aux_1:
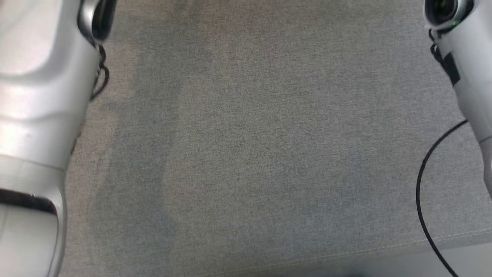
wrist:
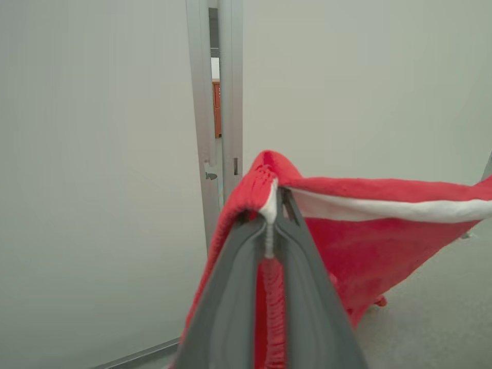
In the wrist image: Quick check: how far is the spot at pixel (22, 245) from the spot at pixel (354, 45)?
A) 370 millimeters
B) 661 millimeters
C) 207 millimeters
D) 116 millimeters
B)
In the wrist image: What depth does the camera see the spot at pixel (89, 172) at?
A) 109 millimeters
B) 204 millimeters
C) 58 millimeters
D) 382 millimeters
D)
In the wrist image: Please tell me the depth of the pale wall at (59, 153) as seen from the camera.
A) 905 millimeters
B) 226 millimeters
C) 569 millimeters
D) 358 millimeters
D)
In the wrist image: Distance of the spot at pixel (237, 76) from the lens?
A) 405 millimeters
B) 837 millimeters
A)
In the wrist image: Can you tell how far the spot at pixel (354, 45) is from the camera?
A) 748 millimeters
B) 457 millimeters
B)
